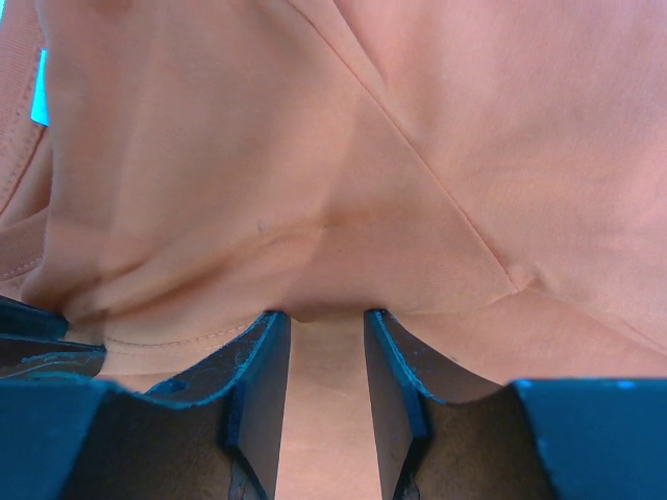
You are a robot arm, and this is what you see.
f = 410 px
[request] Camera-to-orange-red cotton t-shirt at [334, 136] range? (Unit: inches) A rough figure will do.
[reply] 5
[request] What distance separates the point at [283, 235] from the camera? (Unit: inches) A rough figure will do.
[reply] 6
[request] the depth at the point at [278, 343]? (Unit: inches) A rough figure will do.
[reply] 4
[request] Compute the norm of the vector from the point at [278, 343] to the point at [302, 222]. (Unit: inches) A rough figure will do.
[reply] 2
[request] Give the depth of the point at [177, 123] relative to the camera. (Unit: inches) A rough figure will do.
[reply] 6
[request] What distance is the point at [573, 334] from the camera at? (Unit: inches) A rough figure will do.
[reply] 6
